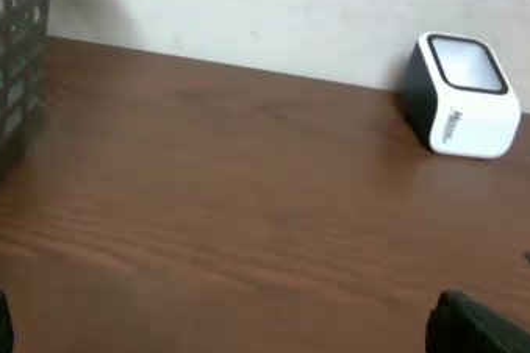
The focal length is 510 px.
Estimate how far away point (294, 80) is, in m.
0.600
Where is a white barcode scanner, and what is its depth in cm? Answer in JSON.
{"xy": [460, 100], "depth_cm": 47.7}
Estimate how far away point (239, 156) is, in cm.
44.4
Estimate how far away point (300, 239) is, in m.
0.365
